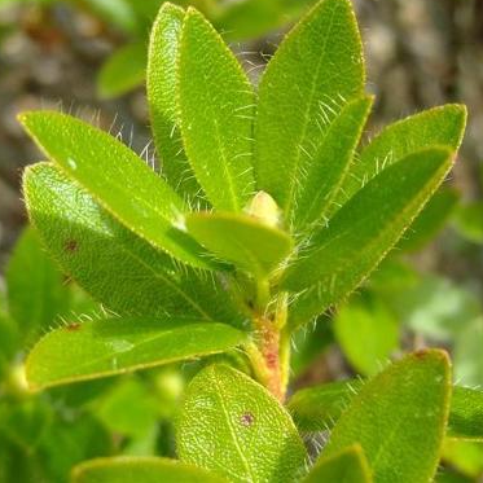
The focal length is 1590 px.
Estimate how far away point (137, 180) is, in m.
0.145
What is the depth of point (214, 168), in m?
0.148
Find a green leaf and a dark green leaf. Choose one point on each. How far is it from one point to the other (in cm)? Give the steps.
Green leaf: pixel (122, 347), depth ~ 14.2 cm
Dark green leaf: pixel (304, 96), depth ~ 15.0 cm
Gap in the image plane ~ 2.8 cm
Depth gap = 15.0 - 14.2 = 0.8 cm
Total distance = sqrt(gap in the image plane**2 + depth gap**2) = sqrt(2.8**2 + 0.8**2) = 2.9 cm
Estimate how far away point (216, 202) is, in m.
0.149
